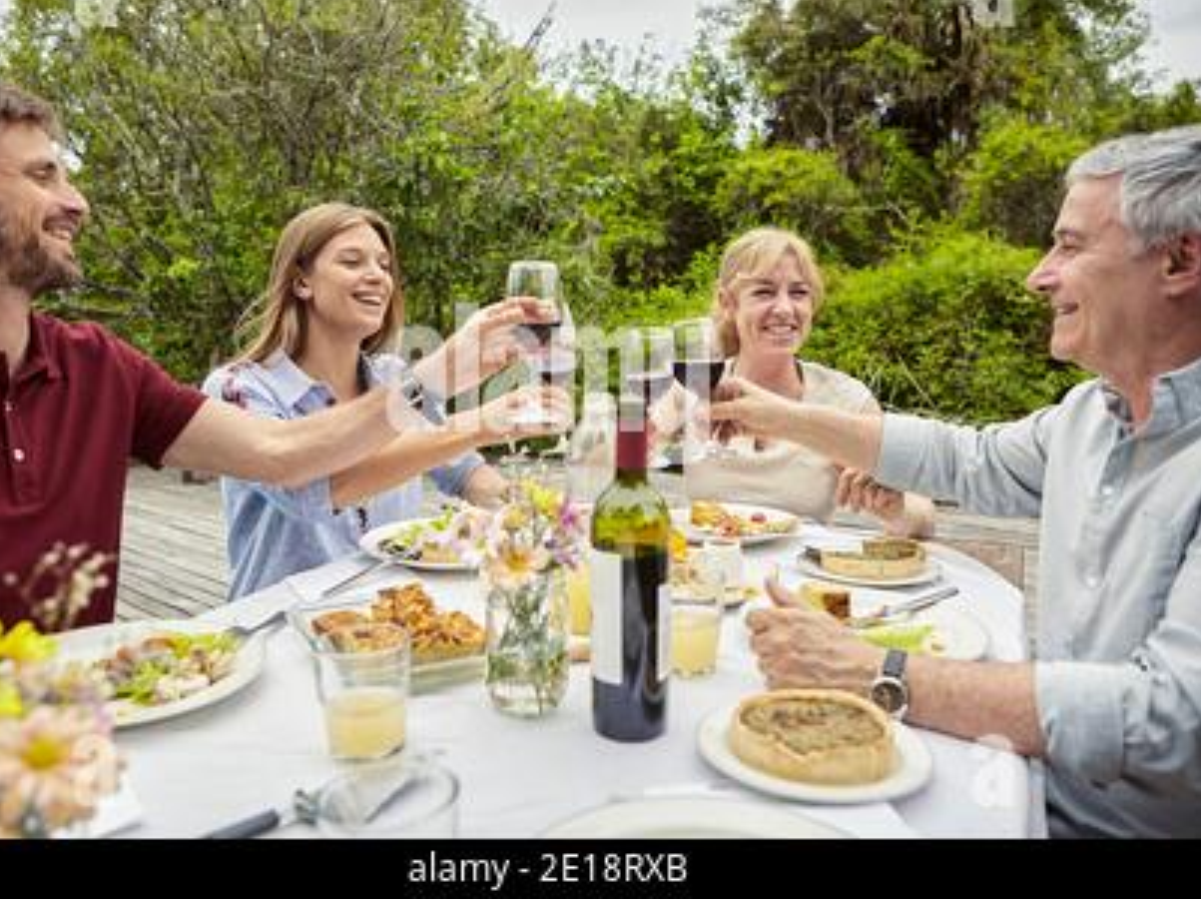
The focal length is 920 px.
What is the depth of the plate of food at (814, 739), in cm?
109.7
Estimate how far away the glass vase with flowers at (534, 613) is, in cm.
126.8
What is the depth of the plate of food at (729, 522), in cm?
230.9
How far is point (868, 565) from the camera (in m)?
1.89
